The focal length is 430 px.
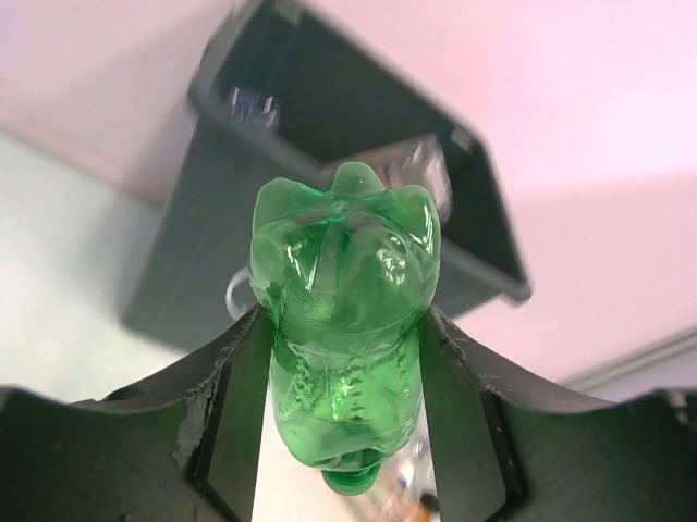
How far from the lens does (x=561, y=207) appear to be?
0.62 m

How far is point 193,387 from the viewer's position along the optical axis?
0.08m

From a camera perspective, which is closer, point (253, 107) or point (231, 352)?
point (231, 352)

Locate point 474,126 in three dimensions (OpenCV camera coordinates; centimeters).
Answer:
(15.4, -17.4, 53.4)

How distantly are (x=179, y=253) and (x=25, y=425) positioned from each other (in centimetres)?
34.0

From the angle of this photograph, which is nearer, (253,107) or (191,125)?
(253,107)

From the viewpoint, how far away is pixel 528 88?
498mm

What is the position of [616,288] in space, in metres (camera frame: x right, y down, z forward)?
(0.461, 0.042, 0.734)

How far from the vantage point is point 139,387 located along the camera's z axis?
80 millimetres

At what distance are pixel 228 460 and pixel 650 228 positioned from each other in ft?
2.40

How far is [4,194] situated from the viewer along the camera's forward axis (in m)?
0.49

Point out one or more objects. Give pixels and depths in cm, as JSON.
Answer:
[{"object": "green bottle", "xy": [342, 272], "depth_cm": 12.0}, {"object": "bin", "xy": [196, 261], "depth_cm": 36.2}]

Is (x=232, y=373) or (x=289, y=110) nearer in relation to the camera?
(x=232, y=373)

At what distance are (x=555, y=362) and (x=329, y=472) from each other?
0.86 metres

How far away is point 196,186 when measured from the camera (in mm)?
304

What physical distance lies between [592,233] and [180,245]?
593 millimetres

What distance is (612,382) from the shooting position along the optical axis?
884 mm

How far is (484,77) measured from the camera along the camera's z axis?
0.49 meters
